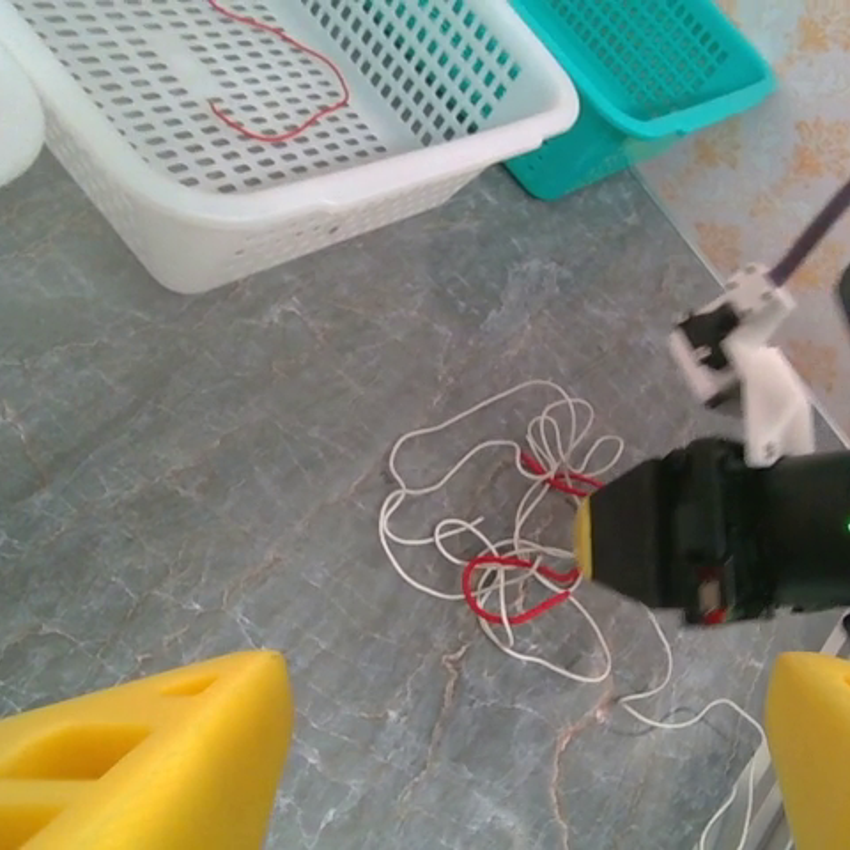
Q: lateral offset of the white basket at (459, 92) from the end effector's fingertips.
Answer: Left: 4 centimeters
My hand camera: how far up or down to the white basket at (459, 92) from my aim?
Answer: Up: 7 centimeters
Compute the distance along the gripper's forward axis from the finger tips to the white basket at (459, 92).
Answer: About 40 centimeters
